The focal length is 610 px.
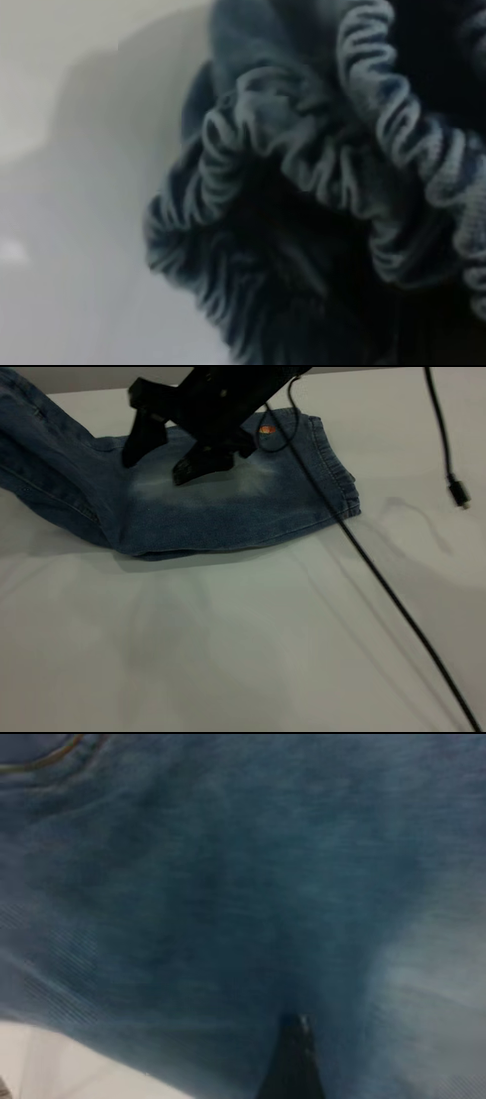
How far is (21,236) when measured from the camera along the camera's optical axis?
0.801ft

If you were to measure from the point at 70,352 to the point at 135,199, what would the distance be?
0.221 ft

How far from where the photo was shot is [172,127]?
272 millimetres

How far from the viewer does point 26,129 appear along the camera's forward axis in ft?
0.818

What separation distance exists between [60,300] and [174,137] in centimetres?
8.3

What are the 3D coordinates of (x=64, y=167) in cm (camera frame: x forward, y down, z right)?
(25.3, -0.6, -7.3)

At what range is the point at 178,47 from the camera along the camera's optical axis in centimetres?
27.7

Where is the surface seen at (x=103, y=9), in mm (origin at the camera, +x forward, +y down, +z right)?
(266, -75, -60)

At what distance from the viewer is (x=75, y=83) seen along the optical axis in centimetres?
25.8

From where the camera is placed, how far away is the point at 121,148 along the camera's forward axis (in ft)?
0.860

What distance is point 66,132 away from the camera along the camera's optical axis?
25.4cm

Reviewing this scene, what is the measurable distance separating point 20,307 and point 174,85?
0.113 meters

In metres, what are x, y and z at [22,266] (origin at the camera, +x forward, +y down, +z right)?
(0.243, 0.033, -0.087)

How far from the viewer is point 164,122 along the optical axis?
0.270m

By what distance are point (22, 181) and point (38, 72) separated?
4.6cm

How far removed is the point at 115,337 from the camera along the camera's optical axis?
25.5 cm
